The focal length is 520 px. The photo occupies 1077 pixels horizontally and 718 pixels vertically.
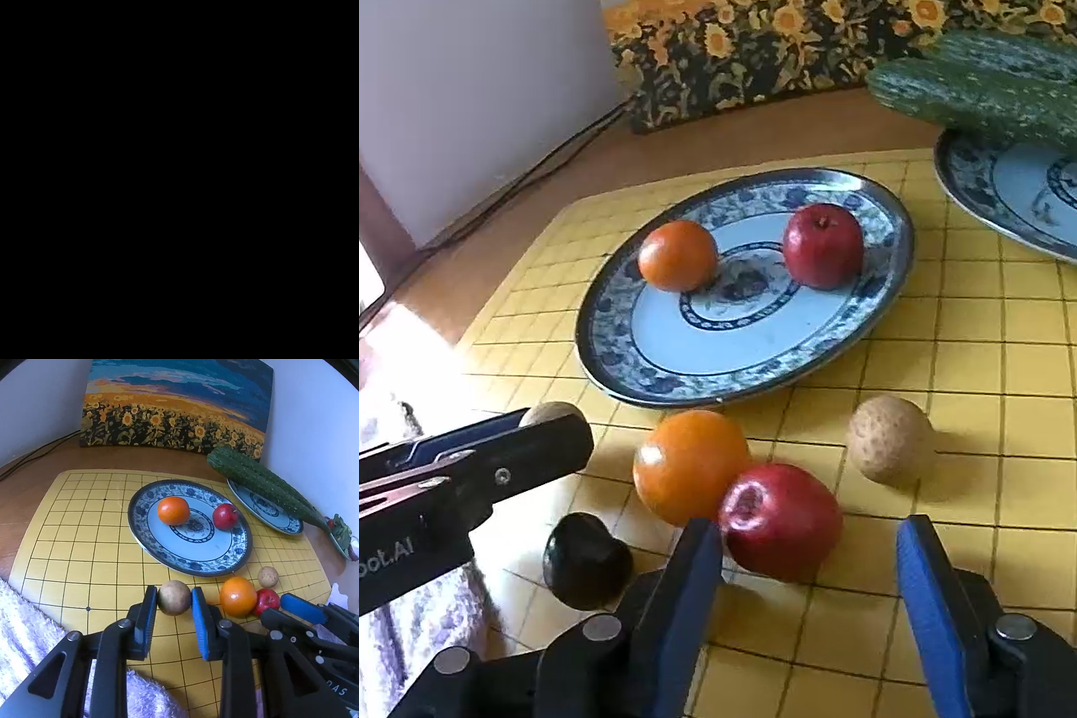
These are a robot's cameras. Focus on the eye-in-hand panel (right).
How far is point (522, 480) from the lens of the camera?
0.140 meters

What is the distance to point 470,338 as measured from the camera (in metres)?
0.306

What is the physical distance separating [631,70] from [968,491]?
1.480ft

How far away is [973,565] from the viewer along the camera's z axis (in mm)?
114

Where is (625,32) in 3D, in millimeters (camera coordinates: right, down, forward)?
(-98, -299, 406)

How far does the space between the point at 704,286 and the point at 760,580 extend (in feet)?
0.442

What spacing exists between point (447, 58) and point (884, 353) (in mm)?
547

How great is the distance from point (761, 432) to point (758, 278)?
0.077 meters

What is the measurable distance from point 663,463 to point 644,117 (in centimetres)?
39.9

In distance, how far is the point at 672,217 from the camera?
26.8cm

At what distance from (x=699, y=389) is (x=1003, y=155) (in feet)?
0.627

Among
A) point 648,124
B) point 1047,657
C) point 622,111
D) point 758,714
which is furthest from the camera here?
point 622,111

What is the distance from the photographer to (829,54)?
360 millimetres

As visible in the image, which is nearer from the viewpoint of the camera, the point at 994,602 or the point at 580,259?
the point at 994,602

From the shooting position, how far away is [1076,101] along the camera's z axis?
16.1 centimetres

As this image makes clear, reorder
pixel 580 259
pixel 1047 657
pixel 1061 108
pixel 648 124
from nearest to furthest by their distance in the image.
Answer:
pixel 1047 657 → pixel 1061 108 → pixel 580 259 → pixel 648 124

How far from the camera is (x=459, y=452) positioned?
0.438ft

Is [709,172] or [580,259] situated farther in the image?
[709,172]

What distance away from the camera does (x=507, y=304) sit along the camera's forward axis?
12.28 inches

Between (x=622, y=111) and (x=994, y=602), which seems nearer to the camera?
(x=994, y=602)

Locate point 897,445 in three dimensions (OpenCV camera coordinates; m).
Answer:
(0.045, 0.022, 0.126)

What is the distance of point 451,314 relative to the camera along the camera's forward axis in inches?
13.92

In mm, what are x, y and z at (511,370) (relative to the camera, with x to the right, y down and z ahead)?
(-109, 5, 258)
